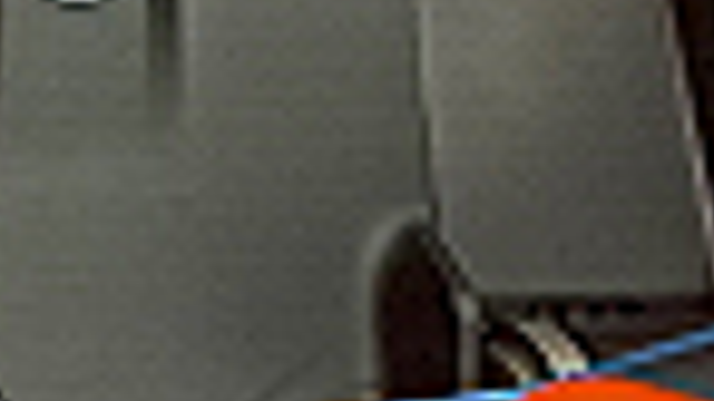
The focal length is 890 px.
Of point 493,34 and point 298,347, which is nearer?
point 298,347

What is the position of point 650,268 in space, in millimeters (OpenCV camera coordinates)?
(168, 40, 517)

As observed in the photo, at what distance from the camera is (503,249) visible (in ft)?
1.57

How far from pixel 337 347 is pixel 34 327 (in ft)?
0.45

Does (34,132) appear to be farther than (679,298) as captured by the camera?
No

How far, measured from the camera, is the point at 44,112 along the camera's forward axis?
1.331 ft

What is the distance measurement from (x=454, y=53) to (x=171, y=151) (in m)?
0.17

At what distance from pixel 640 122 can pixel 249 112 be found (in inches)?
9.48

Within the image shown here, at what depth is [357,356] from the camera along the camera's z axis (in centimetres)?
41.8

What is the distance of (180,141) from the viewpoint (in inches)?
16.57

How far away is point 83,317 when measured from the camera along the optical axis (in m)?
0.39

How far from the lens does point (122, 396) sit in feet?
1.27

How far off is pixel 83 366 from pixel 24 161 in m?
0.10

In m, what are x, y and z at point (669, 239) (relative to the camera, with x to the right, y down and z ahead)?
(0.181, 0.024, 0.526)

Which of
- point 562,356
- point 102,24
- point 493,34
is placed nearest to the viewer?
point 562,356

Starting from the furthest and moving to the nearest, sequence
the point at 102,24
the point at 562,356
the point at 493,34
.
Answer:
the point at 493,34 → the point at 102,24 → the point at 562,356

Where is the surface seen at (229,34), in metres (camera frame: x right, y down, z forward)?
(-0.062, -0.081, 0.438)

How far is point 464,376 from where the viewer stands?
0.41 meters

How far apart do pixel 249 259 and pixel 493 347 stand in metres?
0.12

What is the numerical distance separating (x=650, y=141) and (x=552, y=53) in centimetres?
7.9

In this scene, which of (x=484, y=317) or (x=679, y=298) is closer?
(x=484, y=317)

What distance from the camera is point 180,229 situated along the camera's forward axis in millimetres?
411

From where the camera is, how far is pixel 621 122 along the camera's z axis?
20.90 inches
